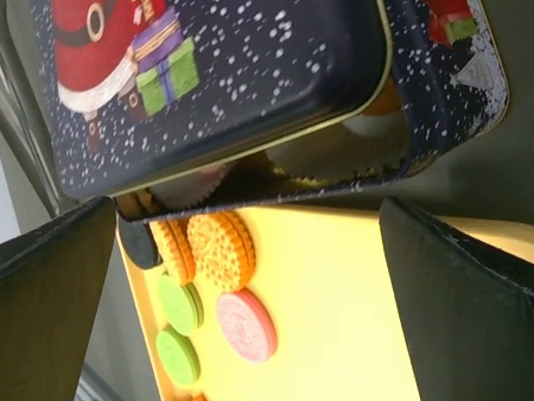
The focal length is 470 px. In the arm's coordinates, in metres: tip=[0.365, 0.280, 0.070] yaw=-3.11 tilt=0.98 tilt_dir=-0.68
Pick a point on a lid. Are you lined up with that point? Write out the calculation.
Lid: at (209, 13)
Where the gripper would land if lowered vertically: (348, 168)
Error right in the image ≈ 0.006 m, after correcting for the viewing angle (in raw pixels, the point is left of the landing spot)
Error up in the image ≈ 0.060 m
Image right, in the arm's axes = (cos(yaw), sin(yaw)) = (cos(-3.11), sin(-3.11)) = (-1.000, -0.032)
Image up, in the arm's axes = (-sin(yaw), cos(yaw)) = (0.032, -1.000)
Move = error right × image right + error up × image up = 0.006 × (-1.000, -0.032) + 0.060 × (0.032, -1.000) = (-0.004, -0.060) m
Target = tip + move = (0.365, 0.280) + (-0.004, -0.060) = (0.361, 0.220) m
Length of the move = √((-0.004)² + (-0.060)²) = 0.060 m
Lined up (within 0.02 m)? 0.060 ≥ 0.02, so no
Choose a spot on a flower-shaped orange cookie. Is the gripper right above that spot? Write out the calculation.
Flower-shaped orange cookie: at (220, 240)
Where the gripper would land if lowered vertically: (348, 168)
Error right in the image ≈ -0.069 m
Error up in the image ≈ -0.056 m
Image right, in the arm's axes = (cos(yaw), sin(yaw)) = (cos(-3.11), sin(-3.11)) = (-1.000, -0.032)
Image up, in the arm's axes = (-sin(yaw), cos(yaw)) = (0.032, -1.000)
Move = error right × image right + error up × image up = -0.069 × (-1.000, -0.032) + (-0.056) × (0.032, -1.000) = (0.067, 0.058) m
Target = tip + move = (0.365, 0.280) + (0.067, 0.058) = (0.432, 0.338) m
Length of the move = √(0.067² + 0.058²) = 0.089 m
Lined up (within 0.02 m)? 0.089 ≥ 0.02, so no
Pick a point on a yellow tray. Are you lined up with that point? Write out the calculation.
Yellow tray: at (338, 367)
Where the gripper would land if lowered vertically: (348, 168)
Error right in the image ≈ 0.001 m
Error up in the image ≈ -0.099 m
Image right, in the arm's axes = (cos(yaw), sin(yaw)) = (cos(-3.11), sin(-3.11)) = (-1.000, -0.032)
Image up, in the arm's axes = (-sin(yaw), cos(yaw)) = (0.032, -1.000)
Move = error right × image right + error up × image up = 0.001 × (-1.000, -0.032) + (-0.099) × (0.032, -1.000) = (-0.004, 0.099) m
Target = tip + move = (0.365, 0.280) + (-0.004, 0.099) = (0.361, 0.379) m
Length of the move = √((-0.004)² + 0.099²) = 0.099 m
Lined up (within 0.02 m)? 0.099 ≥ 0.02, so no
